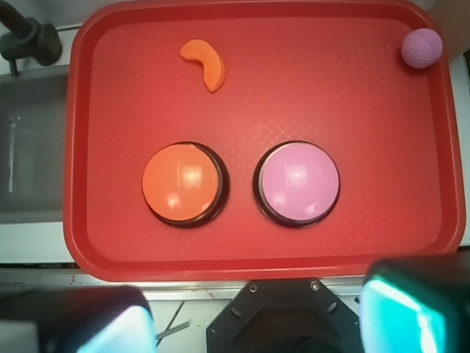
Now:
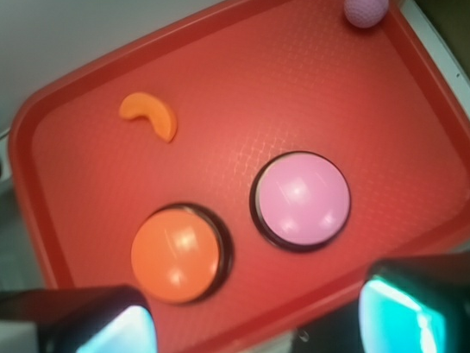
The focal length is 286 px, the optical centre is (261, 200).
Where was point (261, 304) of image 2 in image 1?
[230, 252]
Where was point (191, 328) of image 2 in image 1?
[167, 248]
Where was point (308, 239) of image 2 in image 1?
[289, 216]
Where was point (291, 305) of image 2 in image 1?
[254, 263]
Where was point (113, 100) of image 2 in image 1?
[179, 37]
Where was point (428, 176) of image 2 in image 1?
[408, 210]
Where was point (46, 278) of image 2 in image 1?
[66, 160]
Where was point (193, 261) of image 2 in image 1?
[192, 194]
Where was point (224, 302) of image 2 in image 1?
[202, 239]
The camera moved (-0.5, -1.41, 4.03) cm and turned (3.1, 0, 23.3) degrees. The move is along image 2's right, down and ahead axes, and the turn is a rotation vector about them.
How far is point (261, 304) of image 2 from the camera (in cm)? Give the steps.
Same point in image 1: (230, 252)
Lens distortion: small
With the camera's turn undone = (230, 252) rotated by (-3.1, 0, -23.3) degrees = (256, 276)
Disparity in y = 276 − 304 = -28 px
Pixels from centre = 276 − 200 = 76 px
Depth = (focal length × move down − pixels from centre × move ahead) / disparity = (286 × (-1.41) − 76 × 4.03) / (-28) = (-403.26 − 306.28) / (-28) = -709.54 / (-28) = 25.3 cm
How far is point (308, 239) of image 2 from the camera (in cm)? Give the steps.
Same point in image 1: (289, 216)
Lens distortion: small
With the camera's turn undone = (289, 216) rotated by (-3.1, 0, -23.3) degrees = (296, 219)
Disparity in y = 219 − 239 = -20 px
Pixels from centre = 219 − 200 = 19 px
Depth = (focal length × move down − pixels from centre × move ahead) / disparity = (286 × (-1.41) − 19 × 4.03) / (-20) = (-403.26 − 76.57) / (-20) = -479.83 / (-20) = 24.0 cm
